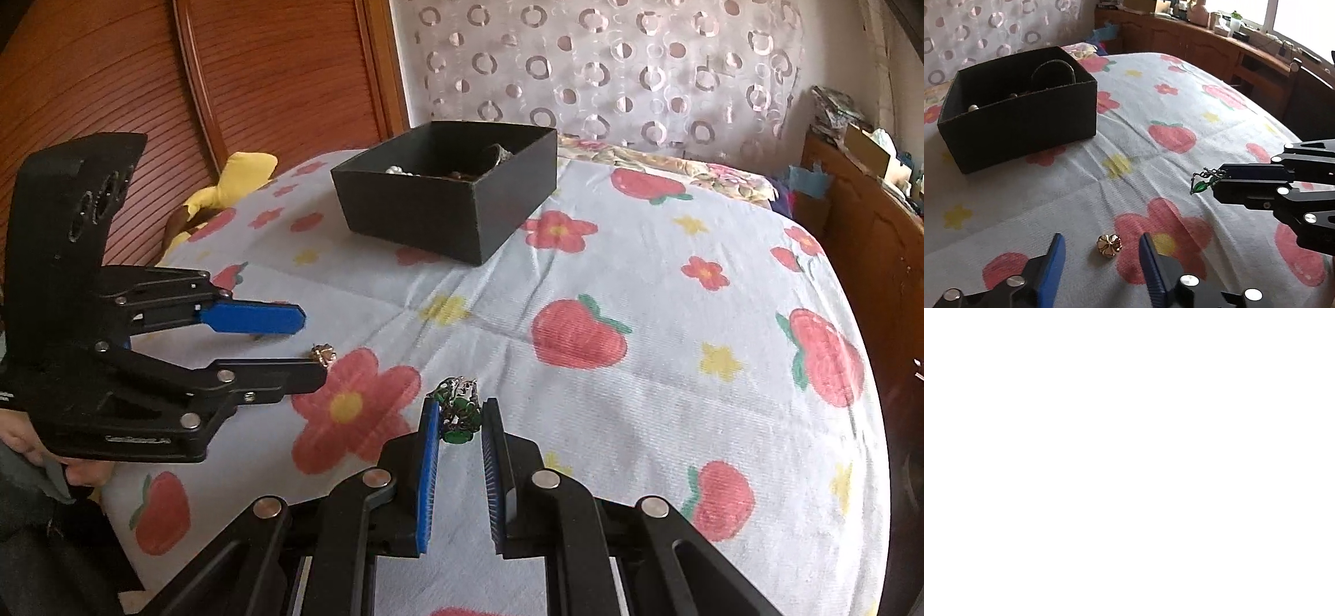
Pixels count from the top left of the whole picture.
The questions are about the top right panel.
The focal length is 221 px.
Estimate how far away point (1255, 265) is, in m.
0.117
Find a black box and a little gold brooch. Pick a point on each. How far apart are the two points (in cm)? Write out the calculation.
Black box: at (1017, 108), depth ~ 14.2 cm
Little gold brooch: at (1109, 246), depth ~ 12.5 cm
Offset across the image ~ 11.1 cm
Depth offset = 14.2 - 12.5 = 1.7 cm
Straight-line distance = sqrt(offset across the image**2 + depth offset**2) = sqrt(11.1**2 + 1.7**2) = 11.2 cm
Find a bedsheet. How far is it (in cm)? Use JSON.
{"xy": [1175, 108], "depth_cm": 23.7}
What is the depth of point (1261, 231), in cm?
13.4
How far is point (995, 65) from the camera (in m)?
0.204
